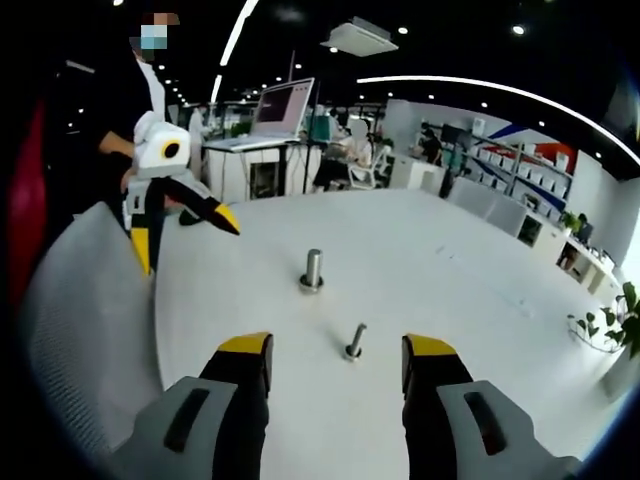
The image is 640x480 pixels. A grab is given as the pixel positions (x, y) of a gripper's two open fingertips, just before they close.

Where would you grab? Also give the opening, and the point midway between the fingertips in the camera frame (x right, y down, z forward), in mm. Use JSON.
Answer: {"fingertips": [[300, 262], [328, 275]], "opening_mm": 48, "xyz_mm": [-22, 35, 298]}

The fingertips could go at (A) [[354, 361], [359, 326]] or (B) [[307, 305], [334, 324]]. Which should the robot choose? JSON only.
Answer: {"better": "A", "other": "misses"}

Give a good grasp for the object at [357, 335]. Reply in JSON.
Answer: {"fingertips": [[337, 334], [374, 351]]}

